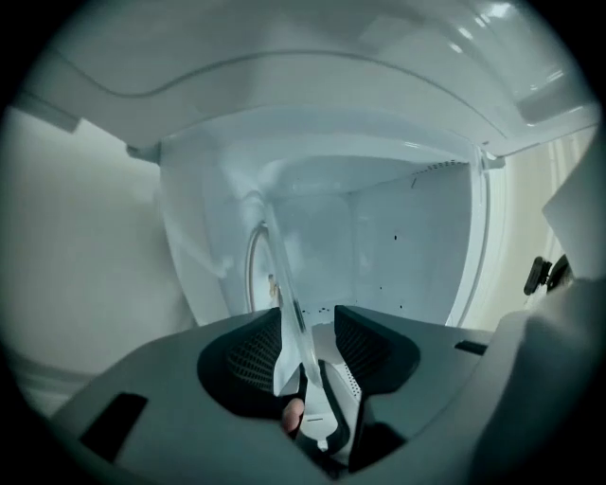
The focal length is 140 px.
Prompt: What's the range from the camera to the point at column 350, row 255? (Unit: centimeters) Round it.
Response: ~32 cm

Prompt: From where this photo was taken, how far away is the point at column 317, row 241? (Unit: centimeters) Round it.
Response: ~31 cm

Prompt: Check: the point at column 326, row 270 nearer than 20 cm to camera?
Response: No

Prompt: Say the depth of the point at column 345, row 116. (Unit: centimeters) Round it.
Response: ~6 cm

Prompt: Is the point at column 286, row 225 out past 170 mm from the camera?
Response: Yes

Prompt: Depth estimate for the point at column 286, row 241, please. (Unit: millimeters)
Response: ~309 mm

